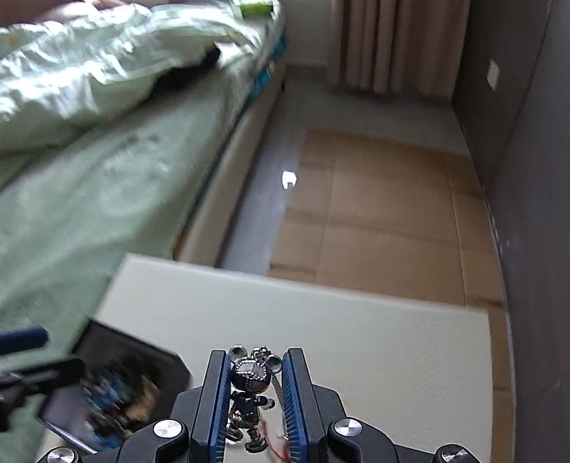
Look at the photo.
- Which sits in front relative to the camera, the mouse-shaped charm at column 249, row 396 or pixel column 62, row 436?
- The mouse-shaped charm at column 249, row 396
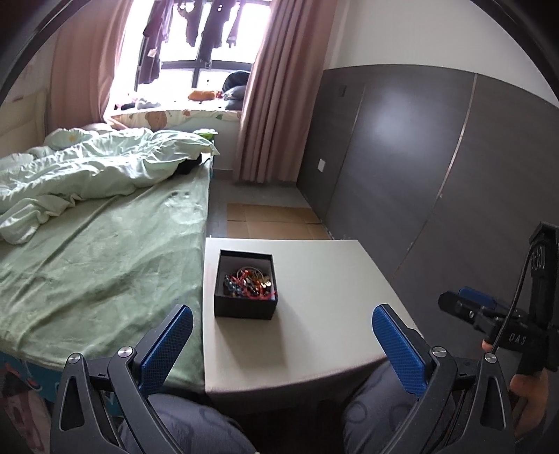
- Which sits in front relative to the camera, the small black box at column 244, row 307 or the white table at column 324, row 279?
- The small black box
